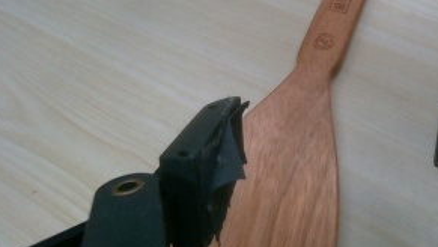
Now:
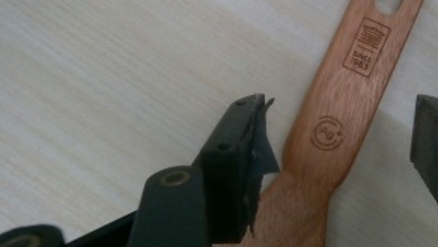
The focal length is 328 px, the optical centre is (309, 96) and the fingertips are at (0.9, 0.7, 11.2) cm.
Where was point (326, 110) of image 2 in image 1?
[322, 30]
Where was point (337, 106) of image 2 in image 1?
[328, 27]
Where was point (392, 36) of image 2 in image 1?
out of view
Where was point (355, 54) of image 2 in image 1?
[336, 4]
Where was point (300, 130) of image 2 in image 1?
[306, 43]
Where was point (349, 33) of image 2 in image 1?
out of view
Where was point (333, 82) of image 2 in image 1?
[323, 17]
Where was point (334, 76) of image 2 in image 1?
[324, 14]
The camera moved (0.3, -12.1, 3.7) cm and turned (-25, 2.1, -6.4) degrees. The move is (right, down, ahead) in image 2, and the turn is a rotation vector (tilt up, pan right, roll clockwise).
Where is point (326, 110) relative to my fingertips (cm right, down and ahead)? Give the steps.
Match in image 1: (322, 30)
Lens distortion: small
With the camera's turn undone = (322, 30) rotated by (25, -2.1, 6.4) degrees = (329, -143)
Shift in y = -143 - 110 = -253 px
Pixels from centre = -143 - 96 = -239 px
Depth = (focal length * move down - pixels from centre * move ahead) / shift = (328 * (-12.1) - (-239) * 3.7) / (-253) = (-3968.8 - (-884.3)) / (-253) = -3084.5 / (-253) = 12.2 cm
Right of the camera = (x - centre x) * depth / focal length = (326 - 309) * 12.2 / 328 = 0.6 cm
Down from the camera = (y - centre y) * depth / focal length = (110 - 96) * 12.2 / 328 = 0.5 cm
Offset = (right, down, depth) - fingertips = (0.6, 0.5, 12.2) - (0.9, 0.7, 11.2) = (-0.3, -0.2, 1.0) cm
Between the fingers? maybe
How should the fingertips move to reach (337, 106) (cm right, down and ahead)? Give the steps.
Match in image 1: (328, 27)
Lens distortion: small
With the camera's turn undone = (328, 27) rotated by (25, -2.1, 6.4) degrees = (337, -147)
Shift in y = -147 - 106 = -253 px
Pixels from centre = -147 - 96 = -243 px
Depth = (focal length * move down - pixels from centre * move ahead) / shift = (328 * (-12.1) - (-243) * 3.7) / (-253) = (-3968.8 - (-899.1)) / (-253) = -3069.7 / (-253) = 12.1 cm
Right of the camera = (x - centre x) * depth / focal length = (337 - 309) * 12.1 / 328 = 1.0 cm
Down from the camera = (y - centre y) * depth / focal length = (106 - 96) * 12.1 / 328 = 0.4 cm
Offset = (right, down, depth) - fingertips = (1.0, 0.4, 12.1) - (0.9, 0.7, 11.2) = (0.1, -0.3, 0.9) cm
Between the fingers? maybe
